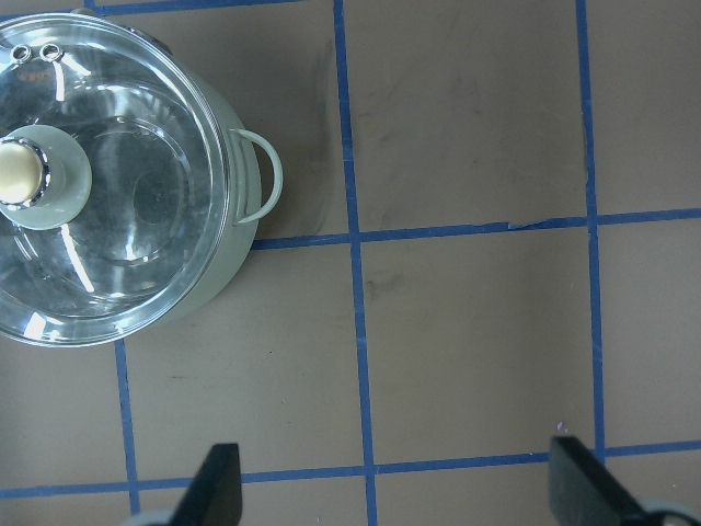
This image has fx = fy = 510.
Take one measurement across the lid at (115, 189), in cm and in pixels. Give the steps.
Real size ≈ 22.4 cm
Opposite edges: (115, 25), (115, 339)
Size in the image = 339 − 25 = 314 px
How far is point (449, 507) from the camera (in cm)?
52.0
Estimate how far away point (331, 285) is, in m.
0.51
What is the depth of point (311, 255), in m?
0.50
